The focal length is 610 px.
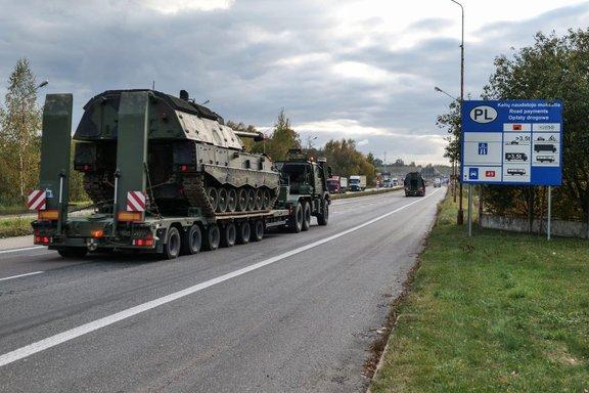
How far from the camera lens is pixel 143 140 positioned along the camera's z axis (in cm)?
1344

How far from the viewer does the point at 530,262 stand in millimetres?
13205

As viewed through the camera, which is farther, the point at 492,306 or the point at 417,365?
the point at 492,306

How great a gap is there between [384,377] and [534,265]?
858 centimetres

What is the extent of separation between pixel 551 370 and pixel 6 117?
4322 centimetres

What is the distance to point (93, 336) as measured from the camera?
667 cm

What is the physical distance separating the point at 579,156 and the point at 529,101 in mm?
2508

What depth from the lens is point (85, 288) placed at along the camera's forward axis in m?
9.74

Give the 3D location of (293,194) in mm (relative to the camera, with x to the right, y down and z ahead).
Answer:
(-21, -63, 24099)

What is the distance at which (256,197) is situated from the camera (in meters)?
18.9

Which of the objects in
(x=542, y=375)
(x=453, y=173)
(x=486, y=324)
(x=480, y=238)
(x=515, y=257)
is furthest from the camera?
(x=453, y=173)

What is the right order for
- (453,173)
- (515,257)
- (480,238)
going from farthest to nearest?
1. (453,173)
2. (480,238)
3. (515,257)

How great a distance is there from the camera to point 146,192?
1403 cm

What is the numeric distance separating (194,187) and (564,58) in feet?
47.4

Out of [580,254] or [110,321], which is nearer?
[110,321]

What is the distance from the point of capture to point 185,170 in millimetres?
14445

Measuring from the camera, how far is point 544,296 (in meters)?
8.95

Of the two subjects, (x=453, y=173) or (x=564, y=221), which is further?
(x=453, y=173)

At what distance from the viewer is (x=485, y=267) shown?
478 inches

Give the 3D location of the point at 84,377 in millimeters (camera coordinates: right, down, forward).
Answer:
(-1805, 1550, 5279)

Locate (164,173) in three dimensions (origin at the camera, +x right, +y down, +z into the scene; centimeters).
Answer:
(-325, -58, 1521)

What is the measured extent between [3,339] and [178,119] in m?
8.62

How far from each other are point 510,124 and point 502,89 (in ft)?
13.1
